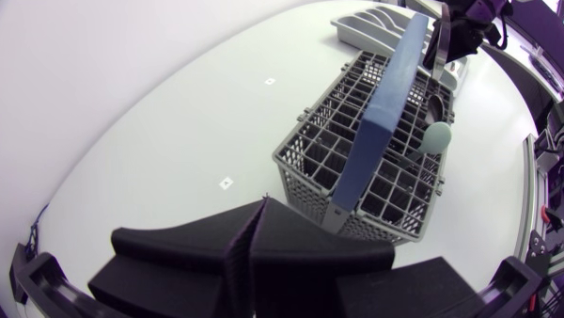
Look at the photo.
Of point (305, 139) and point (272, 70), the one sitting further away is point (272, 70).
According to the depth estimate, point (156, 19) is 374 millimeters from the camera.
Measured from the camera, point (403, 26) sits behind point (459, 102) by 161 millimeters.
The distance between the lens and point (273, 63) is 460 millimeters.
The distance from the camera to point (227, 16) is 526 millimeters.
